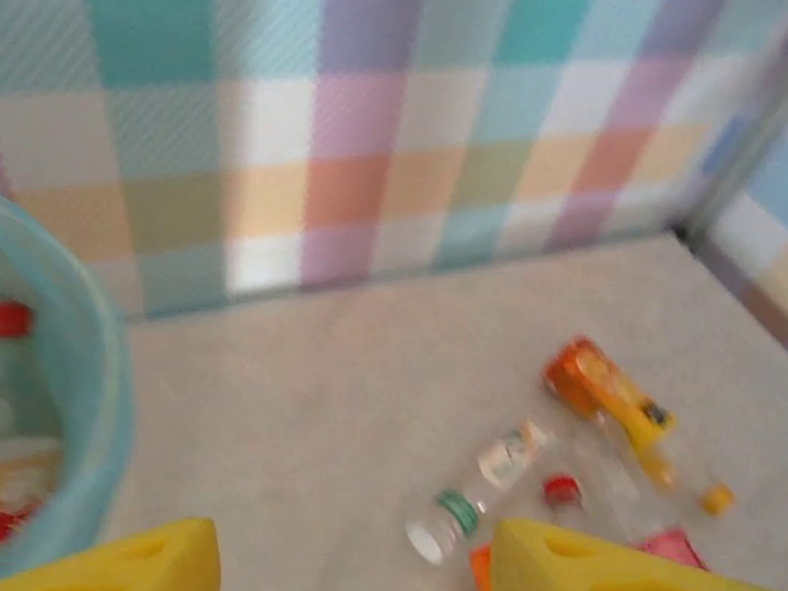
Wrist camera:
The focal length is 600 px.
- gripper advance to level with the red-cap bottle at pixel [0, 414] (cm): 22.0
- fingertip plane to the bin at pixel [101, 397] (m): 0.137
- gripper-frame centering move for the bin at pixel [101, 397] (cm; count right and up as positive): (-10.1, -6.2)
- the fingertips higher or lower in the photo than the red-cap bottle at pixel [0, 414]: lower
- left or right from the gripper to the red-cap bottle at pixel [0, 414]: left
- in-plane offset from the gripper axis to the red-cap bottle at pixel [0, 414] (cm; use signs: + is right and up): (-20.4, -12.8)
